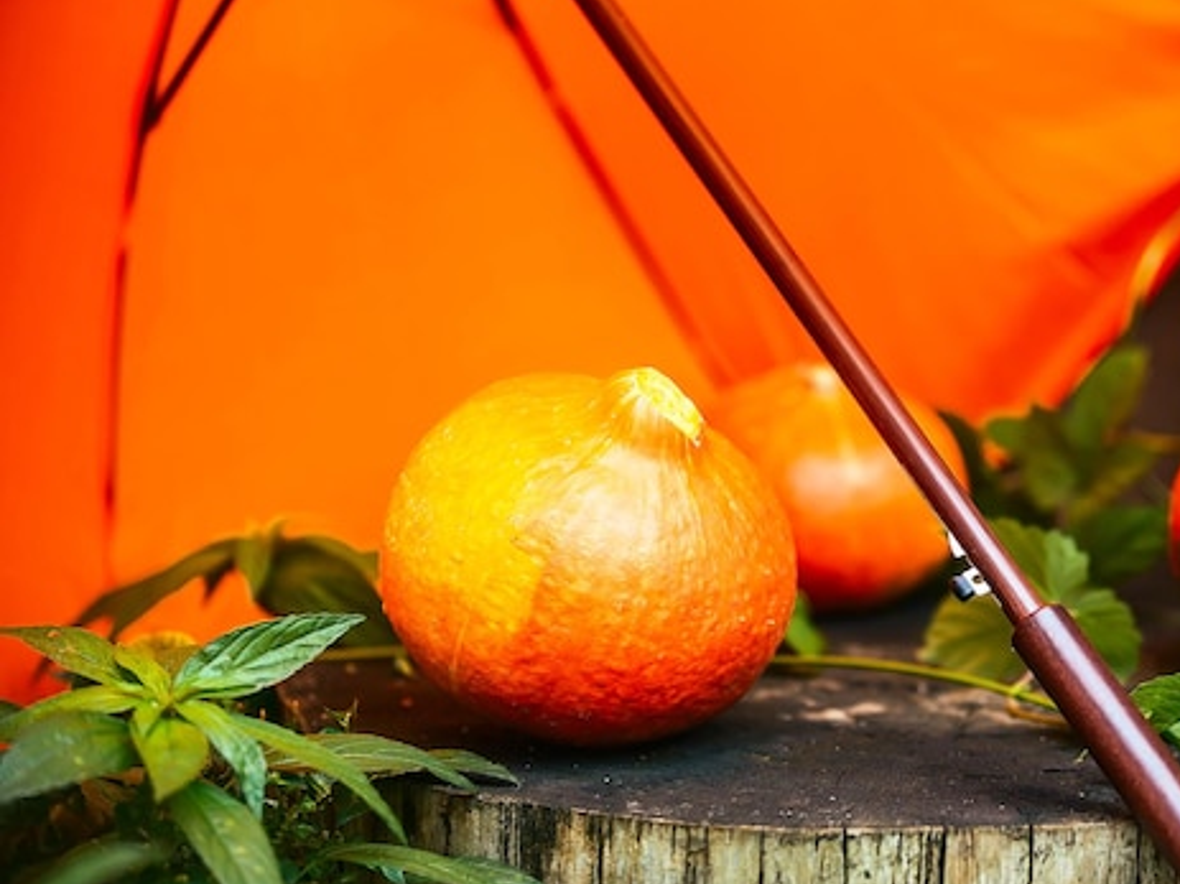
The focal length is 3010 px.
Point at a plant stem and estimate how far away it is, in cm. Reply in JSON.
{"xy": [913, 673], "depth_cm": 135.5}
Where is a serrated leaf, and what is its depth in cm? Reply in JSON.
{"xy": [409, 760], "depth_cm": 112.9}
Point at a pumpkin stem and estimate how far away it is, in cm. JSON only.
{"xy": [656, 401], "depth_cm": 118.2}
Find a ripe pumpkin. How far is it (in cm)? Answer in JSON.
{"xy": [584, 561], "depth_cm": 116.6}
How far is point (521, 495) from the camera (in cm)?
117.4
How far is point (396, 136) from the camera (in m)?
1.450
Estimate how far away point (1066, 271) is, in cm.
161.8
